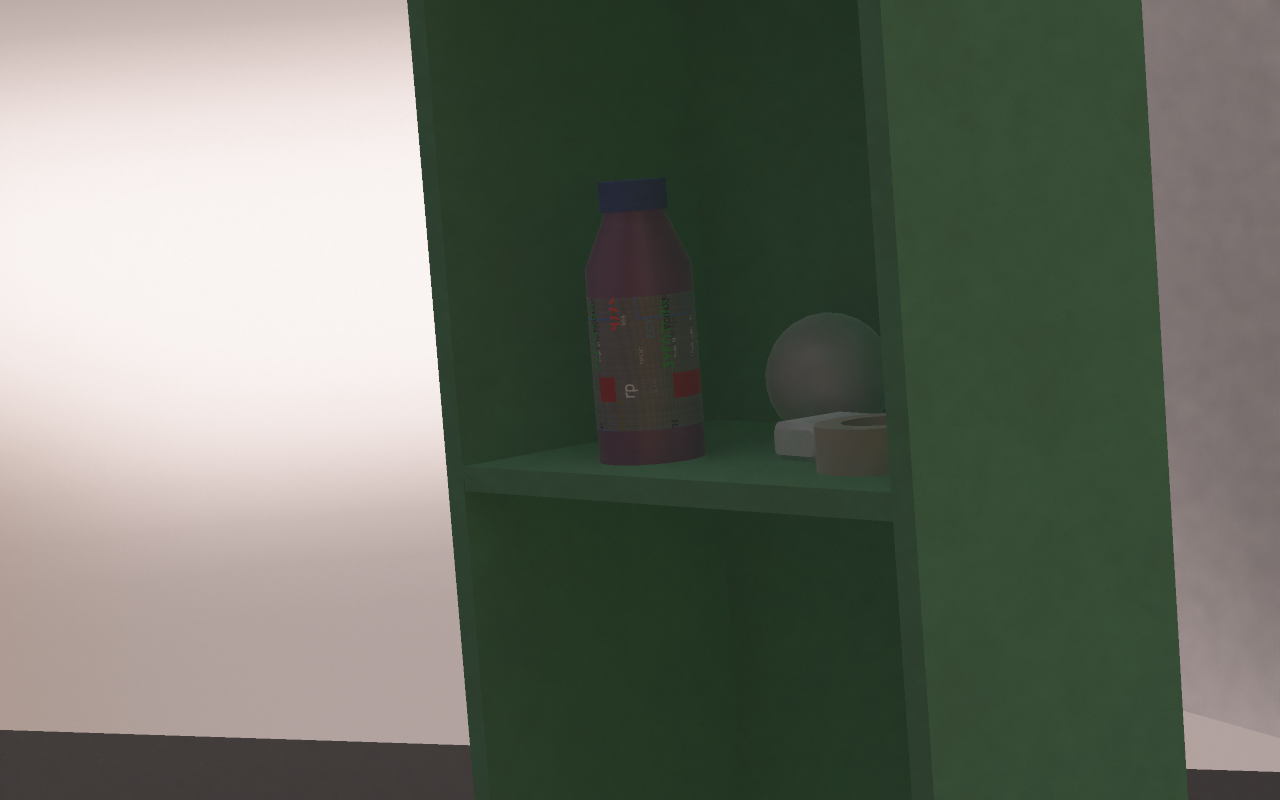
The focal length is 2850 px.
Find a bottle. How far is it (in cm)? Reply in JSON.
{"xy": [643, 330], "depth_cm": 122.8}
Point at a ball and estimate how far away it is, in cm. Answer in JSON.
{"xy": [826, 368], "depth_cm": 124.2}
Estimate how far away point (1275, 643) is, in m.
6.17
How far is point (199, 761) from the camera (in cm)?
679.1
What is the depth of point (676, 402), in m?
1.23
